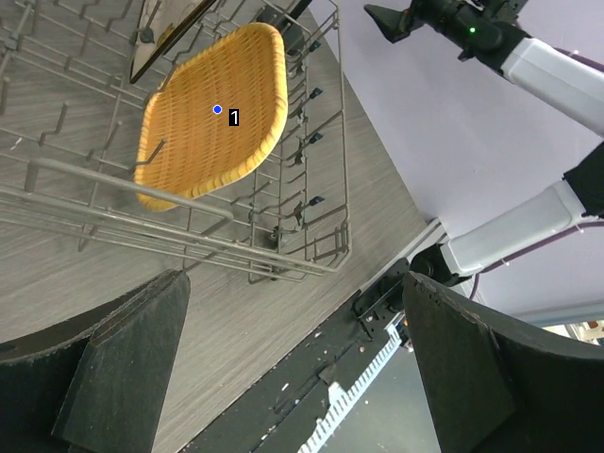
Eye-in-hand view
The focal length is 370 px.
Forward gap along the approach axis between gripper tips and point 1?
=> 28.0cm
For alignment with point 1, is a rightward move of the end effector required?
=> no
